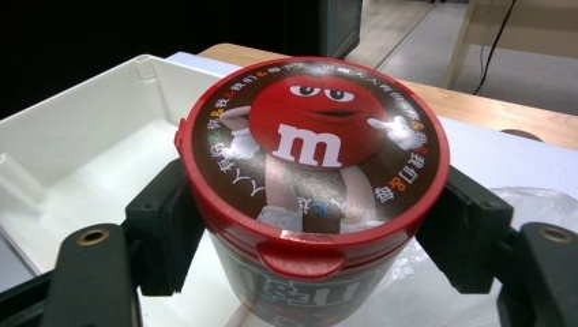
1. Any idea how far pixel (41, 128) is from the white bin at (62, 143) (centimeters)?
2.3 cm
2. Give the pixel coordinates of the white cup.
No white cup visible
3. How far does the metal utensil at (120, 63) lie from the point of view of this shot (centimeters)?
Metal utensil not visible
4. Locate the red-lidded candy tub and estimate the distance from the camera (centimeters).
(314, 177), 6.6 cm
